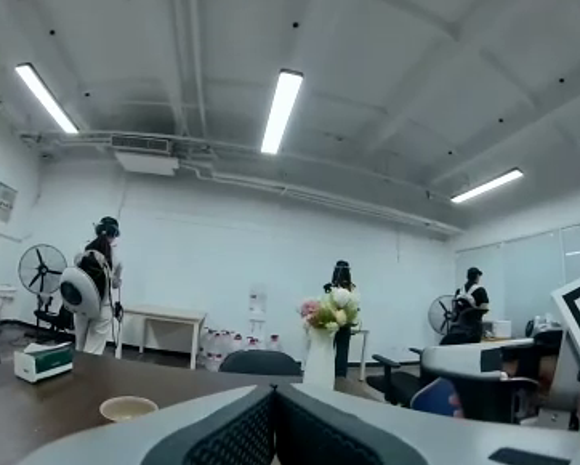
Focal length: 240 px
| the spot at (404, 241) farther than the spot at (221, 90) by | 5.2 feet |
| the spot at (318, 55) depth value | 7.8 feet |
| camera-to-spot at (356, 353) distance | 10.7 feet |
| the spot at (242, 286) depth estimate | 11.3 feet |
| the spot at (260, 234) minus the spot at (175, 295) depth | 1.9 feet |
